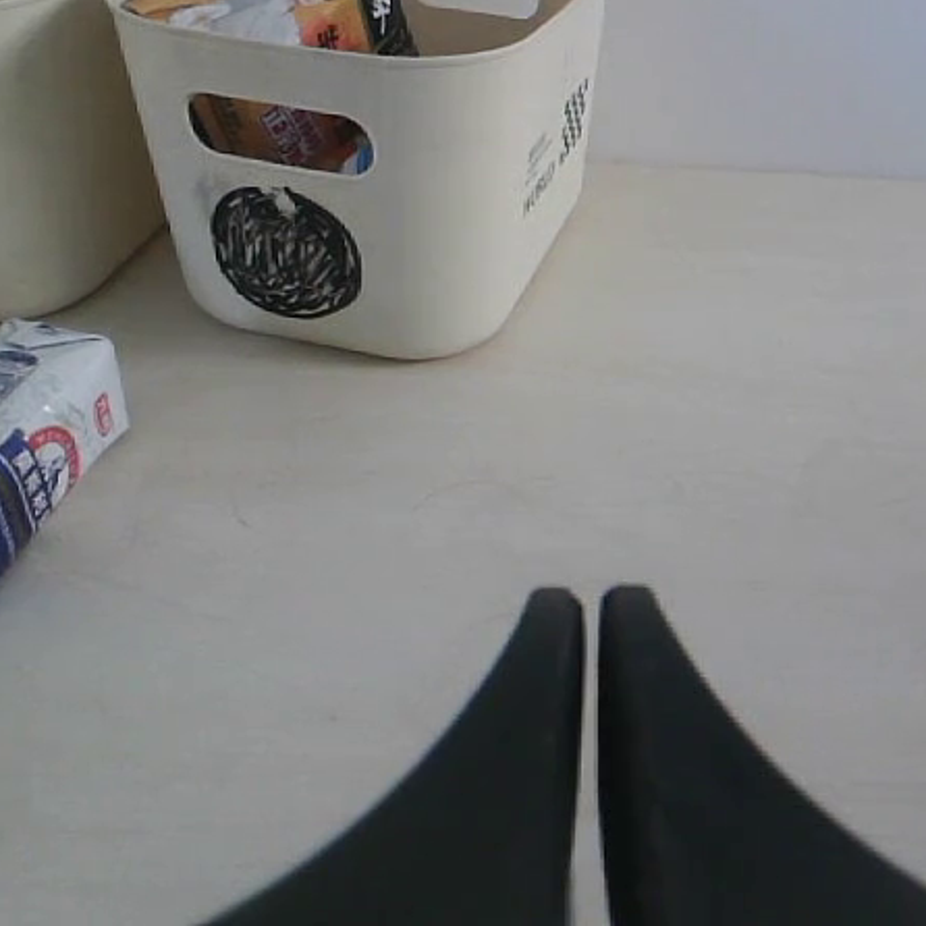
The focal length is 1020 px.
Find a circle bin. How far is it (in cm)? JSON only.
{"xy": [432, 239], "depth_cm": 42.1}
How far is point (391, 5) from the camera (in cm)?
50.0
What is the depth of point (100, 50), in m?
0.444
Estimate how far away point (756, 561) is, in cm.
37.7
